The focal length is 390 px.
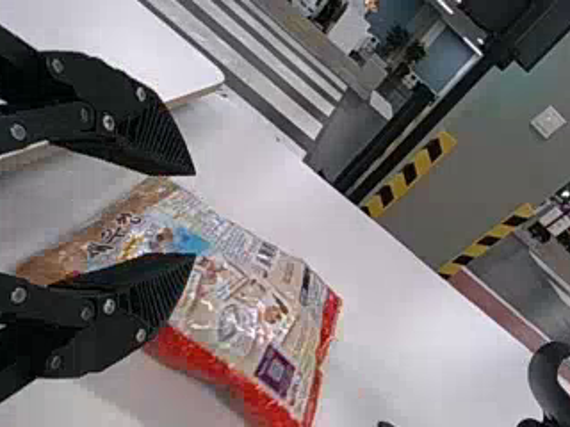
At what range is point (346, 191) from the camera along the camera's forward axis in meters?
2.45

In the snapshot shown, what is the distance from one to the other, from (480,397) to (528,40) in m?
1.24

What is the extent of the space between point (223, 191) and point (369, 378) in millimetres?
258

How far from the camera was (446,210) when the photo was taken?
7.199 ft

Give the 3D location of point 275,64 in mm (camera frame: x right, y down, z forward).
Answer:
(-97, -1554, 4039)

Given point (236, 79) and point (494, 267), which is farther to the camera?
point (494, 267)

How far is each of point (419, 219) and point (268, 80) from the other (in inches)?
77.16

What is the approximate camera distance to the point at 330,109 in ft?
13.67

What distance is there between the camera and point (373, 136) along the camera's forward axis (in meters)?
4.70

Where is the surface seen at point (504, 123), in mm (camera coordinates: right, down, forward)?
(1148, -471, 1927)

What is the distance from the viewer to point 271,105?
3.03 m

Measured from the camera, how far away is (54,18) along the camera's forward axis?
1.343ft

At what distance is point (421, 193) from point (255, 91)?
156.2 cm

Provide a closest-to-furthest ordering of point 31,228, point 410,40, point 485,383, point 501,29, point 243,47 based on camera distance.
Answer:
1. point 31,228
2. point 485,383
3. point 501,29
4. point 243,47
5. point 410,40

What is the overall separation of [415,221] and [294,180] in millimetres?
1850

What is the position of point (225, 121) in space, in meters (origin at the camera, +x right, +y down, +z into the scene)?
(-0.088, -0.137, 0.585)

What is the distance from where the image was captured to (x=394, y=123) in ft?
6.92

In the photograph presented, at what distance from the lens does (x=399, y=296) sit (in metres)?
0.53

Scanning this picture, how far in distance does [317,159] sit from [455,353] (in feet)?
8.02

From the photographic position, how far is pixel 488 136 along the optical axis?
1971 mm

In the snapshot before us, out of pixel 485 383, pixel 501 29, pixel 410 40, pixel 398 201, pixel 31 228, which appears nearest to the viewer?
pixel 31 228

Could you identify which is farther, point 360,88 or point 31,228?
point 360,88
